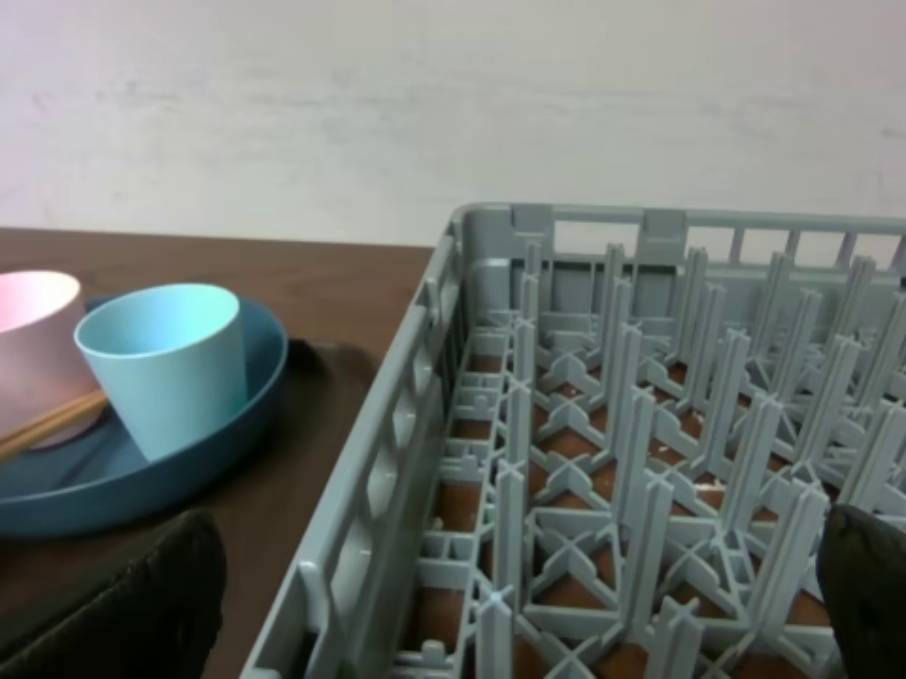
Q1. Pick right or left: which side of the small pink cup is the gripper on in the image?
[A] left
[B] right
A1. B

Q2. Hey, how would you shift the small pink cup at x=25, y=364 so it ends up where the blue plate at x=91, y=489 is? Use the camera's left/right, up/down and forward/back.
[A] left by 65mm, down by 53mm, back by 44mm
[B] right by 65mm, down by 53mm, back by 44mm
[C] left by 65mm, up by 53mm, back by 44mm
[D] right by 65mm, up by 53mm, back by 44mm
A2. B

